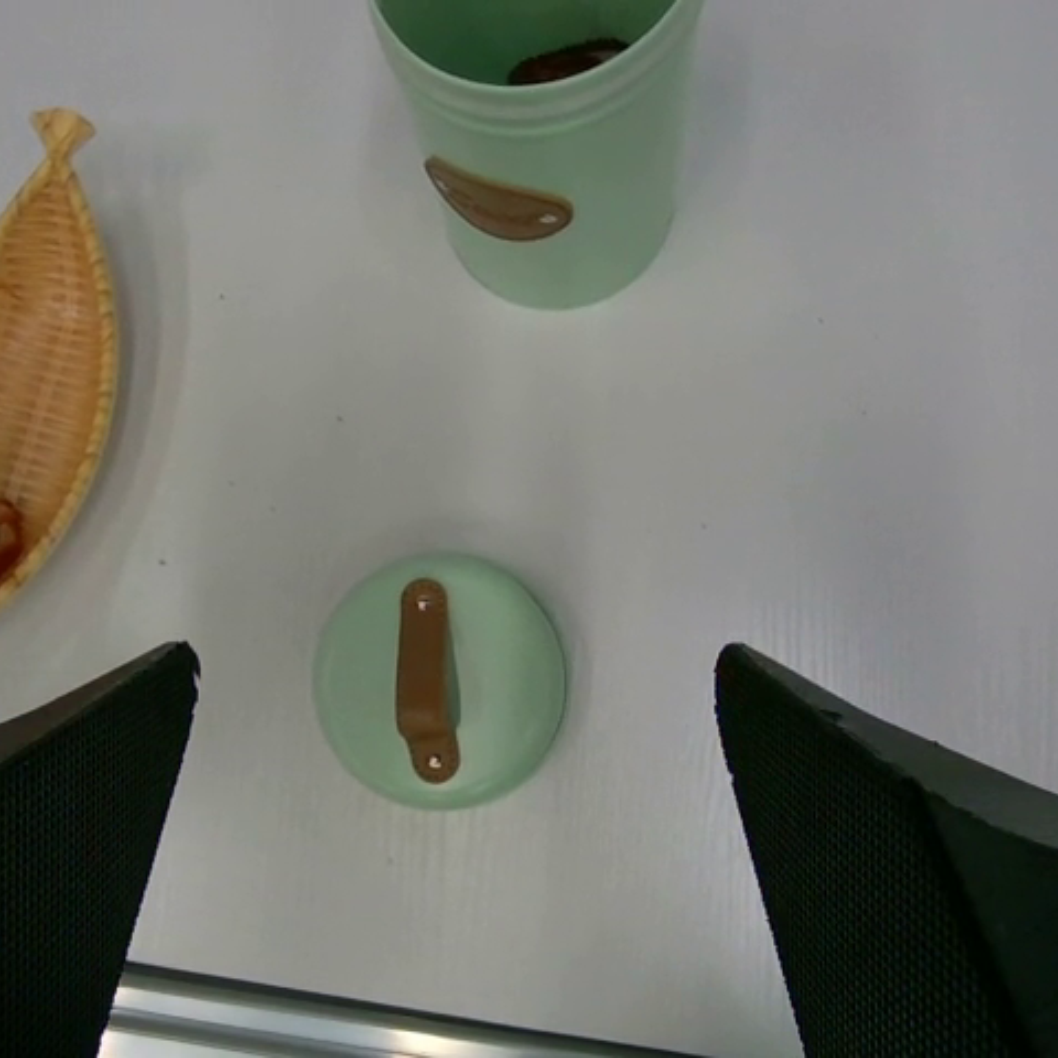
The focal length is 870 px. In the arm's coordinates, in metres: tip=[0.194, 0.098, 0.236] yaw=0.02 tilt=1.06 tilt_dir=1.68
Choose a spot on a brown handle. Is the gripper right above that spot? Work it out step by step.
Brown handle: at (422, 660)
Spot straight below the gripper: (533, 677)
Error right in the image: about -0.043 m
Error up in the image: about 0.007 m
Image right, in the arm's axes = (cos(yaw), sin(yaw)) = (cos(0.02), sin(0.02)) = (1.000, 0.020)
Image up, in the arm's axes = (-sin(yaw), cos(yaw)) = (-0.020, 1.000)
Move = error right * image right + error up * image up = -0.043 * (1.000, 0.020) + 0.007 * (-0.020, 1.000) = (-0.043, 0.006) m
New position = tip + move = (0.194, 0.098) + (-0.043, 0.006) = (0.151, 0.104) m
Length of the move = sqrt((-0.043)^2 + 0.006^2) = 0.043 m
Lined up (within 0.02 m)? 0.043 >= 0.02, so no
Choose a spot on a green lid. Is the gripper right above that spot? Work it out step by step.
Green lid: at (501, 673)
Spot straight below the gripper: (533, 677)
Error right in the image: about -0.012 m
Error up in the image: about 0.001 m
Image right, in the arm's axes = (cos(yaw), sin(yaw)) = (cos(0.02), sin(0.02)) = (1.000, 0.020)
Image up, in the arm's axes = (-sin(yaw), cos(yaw)) = (-0.020, 1.000)
Move = error right * image right + error up * image up = -0.012 * (1.000, 0.020) + 0.001 * (-0.020, 1.000) = (-0.012, 0.001) m
New position = tip + move = (0.194, 0.098) + (-0.012, 0.001) = (0.182, 0.099) m
Length of the move = sqrt((-0.012)^2 + 0.001^2) = 0.012 m
Lined up (within 0.02 m)? 0.012 < 0.02, so yes
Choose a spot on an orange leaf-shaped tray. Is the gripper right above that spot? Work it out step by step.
Orange leaf-shaped tray: at (7, 402)
Spot straight below the gripper: (533, 677)
Error right in the image: about -0.257 m
Error up in the image: about 0.133 m
Image right, in the arm's axes = (cos(yaw), sin(yaw)) = (cos(0.02), sin(0.02)) = (1.000, 0.020)
Image up, in the arm's axes = (-sin(yaw), cos(yaw)) = (-0.020, 1.000)
Move = error right * image right + error up * image up = -0.257 * (1.000, 0.020) + 0.133 * (-0.020, 1.000) = (-0.260, 0.128) m
New position = tip + move = (0.194, 0.098) + (-0.260, 0.128) = (-0.066, 0.226) m
Length of the move = sqrt((-0.260)^2 + 0.128^2) = 0.290 m
Lined up (within 0.02 m)? 0.290 >= 0.02, so no
